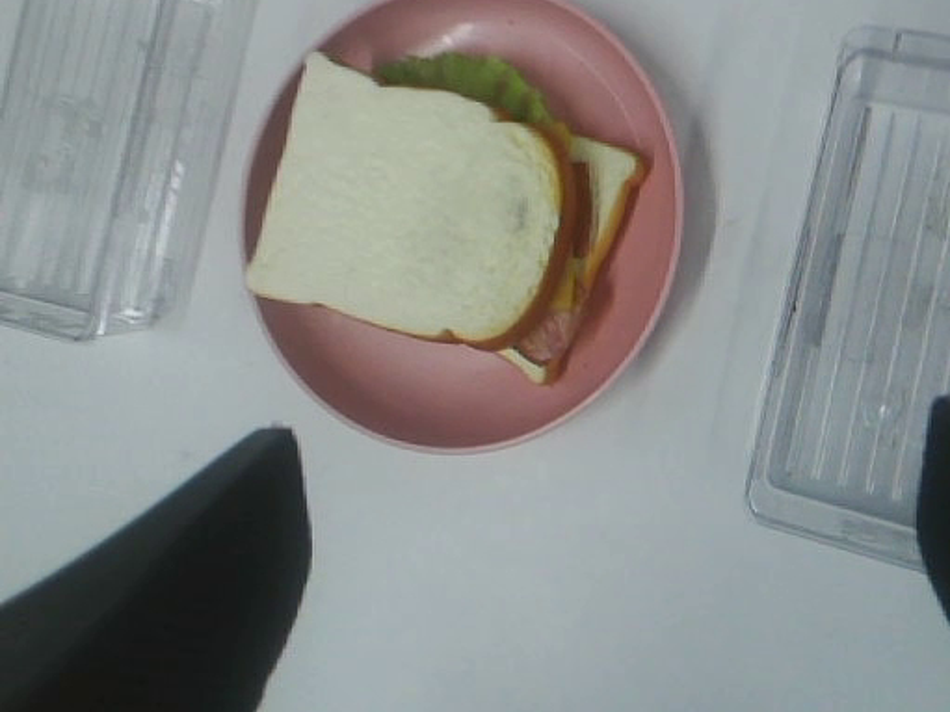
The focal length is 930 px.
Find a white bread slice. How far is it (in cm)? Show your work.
Location: (415, 210)
Opposite edges: (389, 327), (455, 95)
Span in the image = sqrt((455 - 389)^2 + (327 - 95)^2) = 241 px
Physical span: about 10.0 cm
Depth = focal length * physical span / span in the image = 930 * 10.0 / 241 = 38.6 cm
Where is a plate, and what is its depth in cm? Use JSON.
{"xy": [419, 393], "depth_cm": 42.7}
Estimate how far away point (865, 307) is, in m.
0.401
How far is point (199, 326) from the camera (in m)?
0.463
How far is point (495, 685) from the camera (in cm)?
41.6
